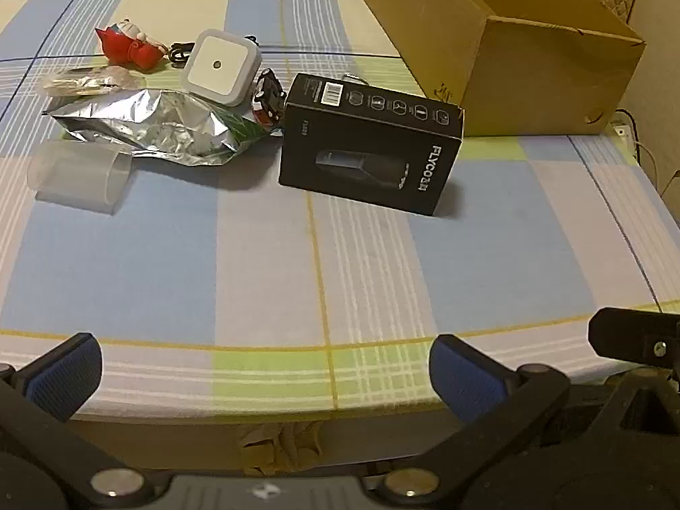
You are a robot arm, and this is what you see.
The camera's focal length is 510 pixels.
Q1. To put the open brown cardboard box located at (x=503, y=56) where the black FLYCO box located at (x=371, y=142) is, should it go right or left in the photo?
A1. Left

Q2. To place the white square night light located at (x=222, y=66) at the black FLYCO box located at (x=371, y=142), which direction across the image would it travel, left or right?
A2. Right

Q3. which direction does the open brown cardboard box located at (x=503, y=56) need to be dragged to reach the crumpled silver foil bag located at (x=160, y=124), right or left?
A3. Left

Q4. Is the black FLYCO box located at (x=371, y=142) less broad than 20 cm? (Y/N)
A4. Y

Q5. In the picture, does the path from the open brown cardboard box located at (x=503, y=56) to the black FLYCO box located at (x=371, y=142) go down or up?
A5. Down

